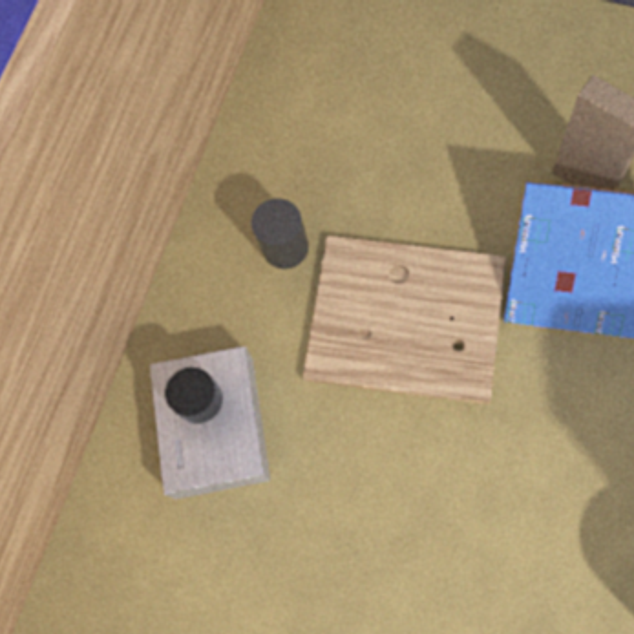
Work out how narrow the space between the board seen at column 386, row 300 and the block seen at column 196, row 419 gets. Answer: 1.4 inches
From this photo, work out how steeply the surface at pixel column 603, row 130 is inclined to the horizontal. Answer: 90 deg
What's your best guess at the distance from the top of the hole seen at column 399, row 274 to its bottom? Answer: 0.2 inches
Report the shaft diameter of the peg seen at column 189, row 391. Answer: 1.4 inches
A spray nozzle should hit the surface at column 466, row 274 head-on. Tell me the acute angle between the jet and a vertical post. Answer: 0 deg
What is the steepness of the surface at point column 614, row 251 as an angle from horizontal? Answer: 42 deg
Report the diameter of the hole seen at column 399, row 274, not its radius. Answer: 0.6 inches
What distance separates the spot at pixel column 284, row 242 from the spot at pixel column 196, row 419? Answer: 5.7 inches
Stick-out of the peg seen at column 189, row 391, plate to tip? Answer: 1.1 inches
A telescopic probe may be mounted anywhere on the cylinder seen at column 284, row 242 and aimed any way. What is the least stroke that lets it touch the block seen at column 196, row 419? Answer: 3.0 inches
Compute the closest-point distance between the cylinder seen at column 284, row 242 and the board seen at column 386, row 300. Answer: 0.6 inches
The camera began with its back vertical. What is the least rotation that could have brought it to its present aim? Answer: 70 deg
